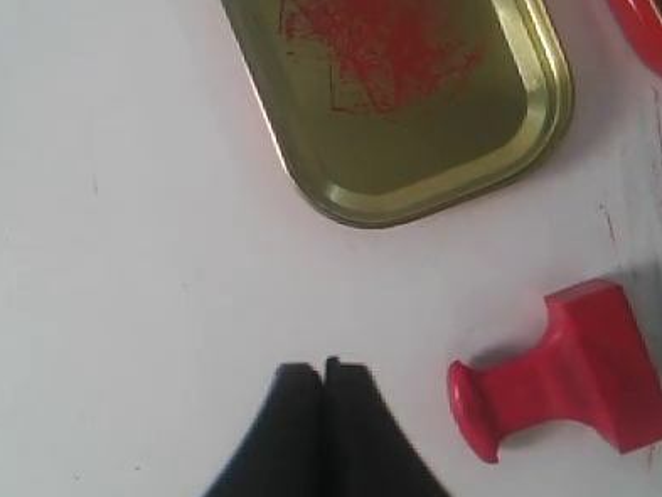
Straight-line distance, the surface at [0, 96] to the red stamp located at [565, 390]: 173 mm.
Straight-line distance, the surface at [127, 138] to the surface at [654, 144]: 153 mm.
Straight-line distance, the surface at [191, 169] to the surface at [371, 465]: 156 mm.
Straight-line distance, the surface at [602, 260] to the surface at [293, 403]: 165 mm.
The surface at [602, 260] sits 243 mm from the camera.
